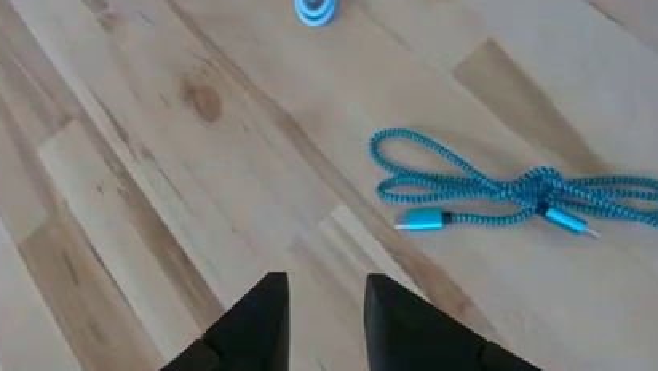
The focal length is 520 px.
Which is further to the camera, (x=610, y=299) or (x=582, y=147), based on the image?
(x=582, y=147)

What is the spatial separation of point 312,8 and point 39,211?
218 mm

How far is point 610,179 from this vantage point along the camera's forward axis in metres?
0.27

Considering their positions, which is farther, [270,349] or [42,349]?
[42,349]

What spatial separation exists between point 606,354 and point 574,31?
0.17 m

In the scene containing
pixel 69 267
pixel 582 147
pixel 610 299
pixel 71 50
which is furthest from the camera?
pixel 71 50

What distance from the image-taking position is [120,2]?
1.200 ft

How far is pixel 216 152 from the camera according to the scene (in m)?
0.31

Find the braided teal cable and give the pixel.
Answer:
(535, 199)

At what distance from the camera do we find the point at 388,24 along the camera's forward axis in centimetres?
32.4

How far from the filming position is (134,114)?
332 millimetres

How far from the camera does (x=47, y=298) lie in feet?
0.98

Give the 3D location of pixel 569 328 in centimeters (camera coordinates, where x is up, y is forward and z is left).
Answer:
(-6.9, 25.3, -11.4)

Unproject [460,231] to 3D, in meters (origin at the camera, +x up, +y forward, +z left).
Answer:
(-0.024, 0.276, -0.068)

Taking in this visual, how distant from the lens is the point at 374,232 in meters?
0.28

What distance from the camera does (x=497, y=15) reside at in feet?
1.03

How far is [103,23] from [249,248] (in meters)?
0.20

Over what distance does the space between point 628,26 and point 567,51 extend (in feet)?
0.11
